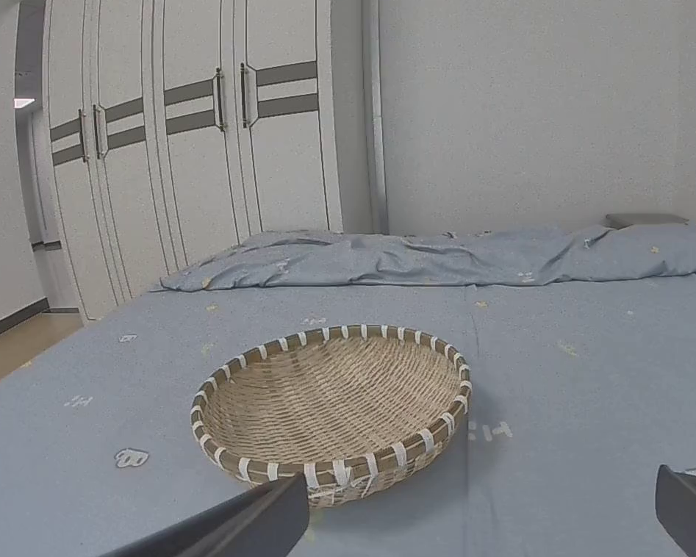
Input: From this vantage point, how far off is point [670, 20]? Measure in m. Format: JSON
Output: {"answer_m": 1.23}
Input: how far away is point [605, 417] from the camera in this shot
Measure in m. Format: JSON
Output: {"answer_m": 0.34}
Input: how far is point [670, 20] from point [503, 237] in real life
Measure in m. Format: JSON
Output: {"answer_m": 1.66}
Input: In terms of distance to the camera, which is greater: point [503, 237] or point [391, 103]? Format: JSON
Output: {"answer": "point [391, 103]"}
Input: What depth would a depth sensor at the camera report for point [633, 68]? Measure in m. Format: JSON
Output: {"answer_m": 1.37}
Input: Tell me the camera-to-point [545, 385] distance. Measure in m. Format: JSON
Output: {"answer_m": 0.43}
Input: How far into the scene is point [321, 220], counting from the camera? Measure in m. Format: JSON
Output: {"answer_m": 1.50}
